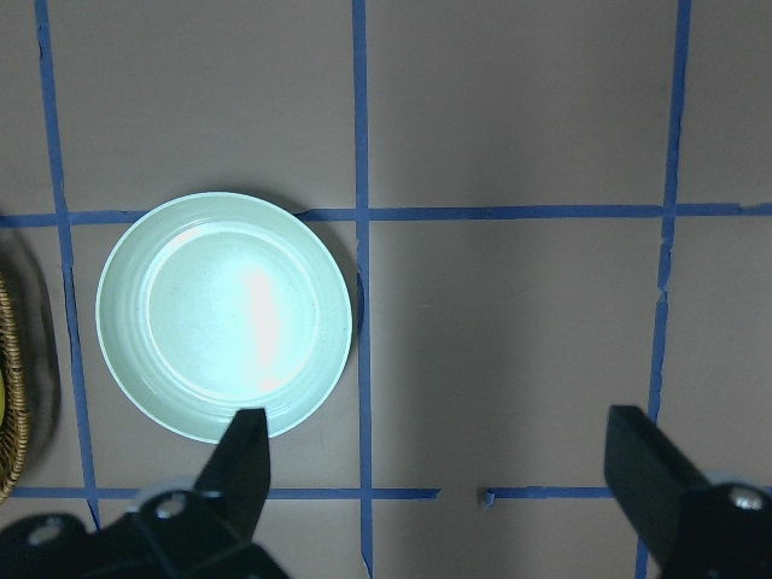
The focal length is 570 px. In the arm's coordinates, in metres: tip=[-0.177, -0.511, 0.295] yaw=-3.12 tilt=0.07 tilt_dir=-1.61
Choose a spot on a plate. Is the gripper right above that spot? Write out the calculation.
Plate: at (223, 306)
Spot straight below the gripper: (417, 284)
Error right in the image ~ -0.154 m
Error up in the image ~ -0.014 m
Image right, in the arm's axes = (cos(yaw), sin(yaw)) = (cos(-3.12), sin(-3.12)) = (-1.000, -0.022)
Image up, in the arm's axes = (-sin(yaw), cos(yaw)) = (0.022, -1.000)
Move = error right * image right + error up * image up = -0.154 * (-1.000, -0.022) + (-0.014) * (0.022, -1.000) = (0.154, 0.017) m
Target = tip + move = (-0.177, -0.511) + (0.154, 0.017) = (-0.023, -0.494) m
Length of the move = sqrt(0.154**2 + 0.017**2) = 0.155 m
Lined up (within 0.02 m)? 0.155 >= 0.02, so no
